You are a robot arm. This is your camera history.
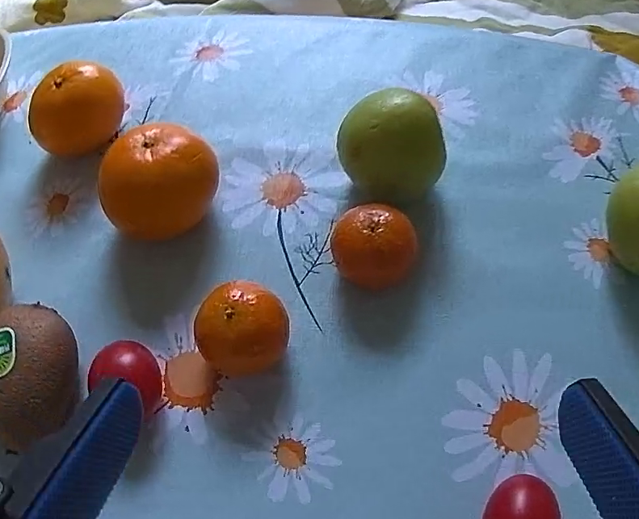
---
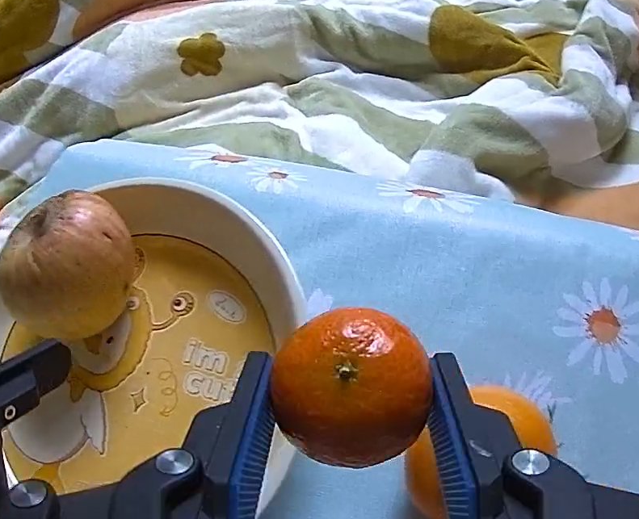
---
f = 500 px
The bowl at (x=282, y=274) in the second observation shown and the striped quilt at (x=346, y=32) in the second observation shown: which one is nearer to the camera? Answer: The bowl
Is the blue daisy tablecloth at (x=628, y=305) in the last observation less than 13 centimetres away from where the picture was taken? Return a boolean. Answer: False
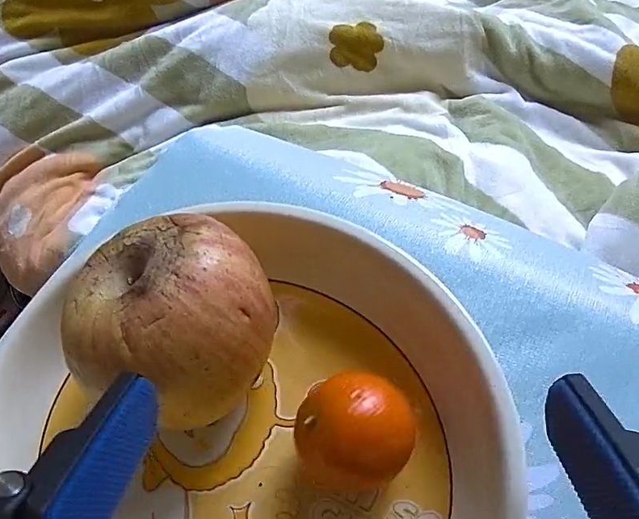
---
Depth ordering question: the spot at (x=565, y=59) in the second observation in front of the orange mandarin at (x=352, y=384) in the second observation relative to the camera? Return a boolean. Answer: False
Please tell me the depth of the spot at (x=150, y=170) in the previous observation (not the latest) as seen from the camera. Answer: Approximately 30.9 centimetres
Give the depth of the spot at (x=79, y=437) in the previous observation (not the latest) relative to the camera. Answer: Approximately 21.3 centimetres
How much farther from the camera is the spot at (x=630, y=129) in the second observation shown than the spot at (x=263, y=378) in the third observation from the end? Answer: 31.7 centimetres
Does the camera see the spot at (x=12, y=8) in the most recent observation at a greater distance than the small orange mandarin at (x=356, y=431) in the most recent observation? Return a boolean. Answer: True
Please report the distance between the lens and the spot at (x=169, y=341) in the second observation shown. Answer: Approximately 23.4 centimetres
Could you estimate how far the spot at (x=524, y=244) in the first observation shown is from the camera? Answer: Approximately 22.5 centimetres
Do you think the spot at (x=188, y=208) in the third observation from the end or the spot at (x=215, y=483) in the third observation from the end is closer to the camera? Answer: The spot at (x=215, y=483) in the third observation from the end
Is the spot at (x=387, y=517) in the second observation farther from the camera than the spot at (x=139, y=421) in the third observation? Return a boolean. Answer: True
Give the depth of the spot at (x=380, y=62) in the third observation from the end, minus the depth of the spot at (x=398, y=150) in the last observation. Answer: -13.2 centimetres
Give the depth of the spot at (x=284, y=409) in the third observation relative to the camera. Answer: Approximately 17.3 centimetres
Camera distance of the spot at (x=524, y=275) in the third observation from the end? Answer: Approximately 21.6 centimetres
